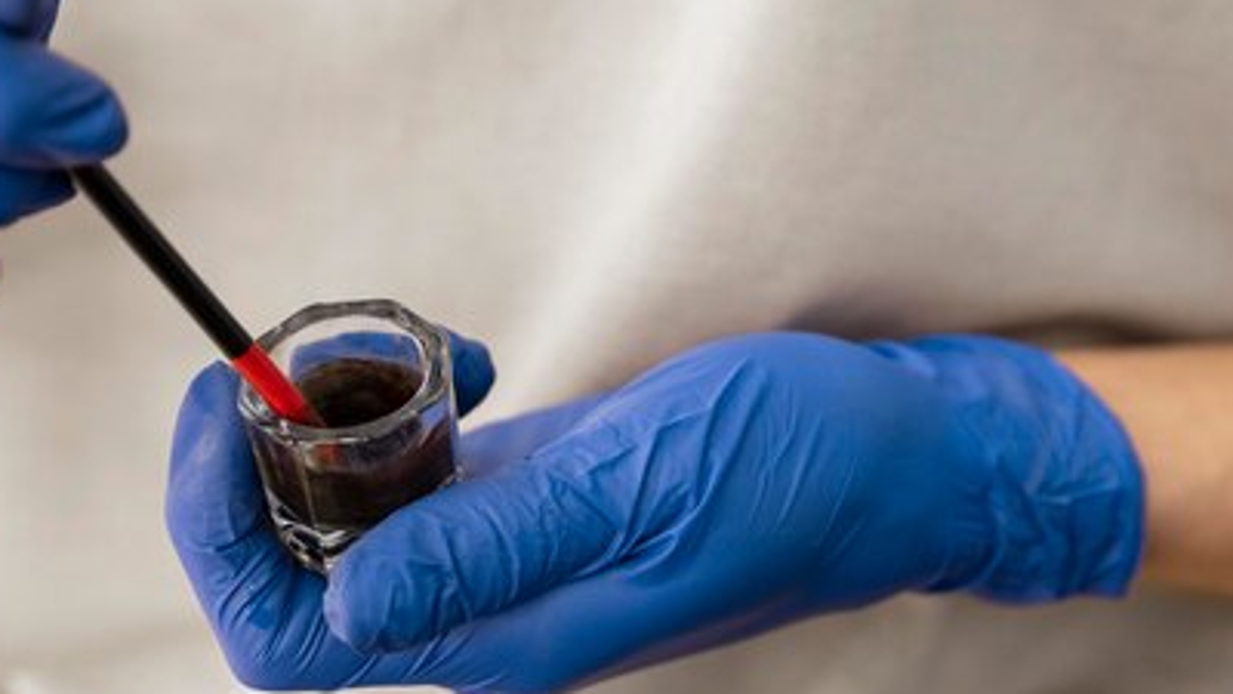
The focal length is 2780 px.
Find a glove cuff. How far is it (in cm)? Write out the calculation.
Pixel: (1037, 476)
Edge pixels: (984, 337), (1080, 593)
Apparent span = √((1080 − 984)² + (593 − 337)²) = 273 px
True span ≈ 5.7 cm
Depth = focal length × true span ÷ apparent span = 2780 × 5.7 ÷ 273 = 58.0 cm
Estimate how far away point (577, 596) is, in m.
0.555
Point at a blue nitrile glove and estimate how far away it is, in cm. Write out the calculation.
Pixel: (676, 519)
Edge pixels: (195, 584), (1129, 445)
Apparent span = √((1129 − 195)² + (584 − 445)²) = 944 px
True span ≈ 19.0 cm
Depth = focal length × true span ÷ apparent span = 2780 × 19.0 ÷ 944 = 56.0 cm
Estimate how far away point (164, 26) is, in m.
0.588
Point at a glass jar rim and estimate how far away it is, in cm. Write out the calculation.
Pixel: (356, 309)
Edge pixels: (238, 399), (448, 343)
Apparent span = √((448 − 238)² + (399 − 343)²) = 217 px
True span ≈ 4.1 cm
Depth = focal length × true span ÷ apparent span = 2780 × 4.1 ÷ 217 = 52.5 cm
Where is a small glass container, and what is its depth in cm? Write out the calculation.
Pixel: (359, 427)
Edge pixels: (306, 565), (393, 303)
Apparent span = √((393 − 306)² + (565 − 303)²) = 276 px
True span ≈ 5.4 cm
Depth = focal length × true span ÷ apparent span = 2780 × 5.4 ÷ 276 = 54.4 cm
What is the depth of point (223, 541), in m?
0.552
